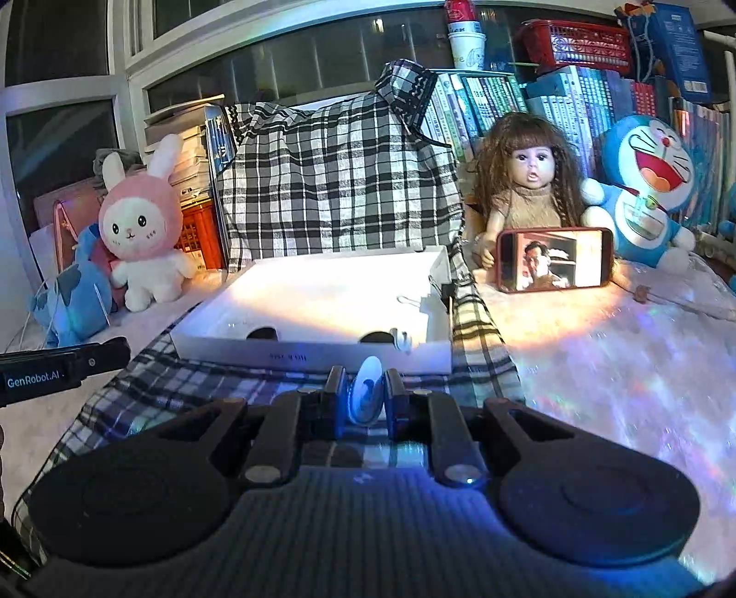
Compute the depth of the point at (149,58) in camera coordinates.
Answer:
around 63.6 cm
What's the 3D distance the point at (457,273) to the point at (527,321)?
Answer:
around 13.4 cm
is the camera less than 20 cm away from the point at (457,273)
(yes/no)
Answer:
no
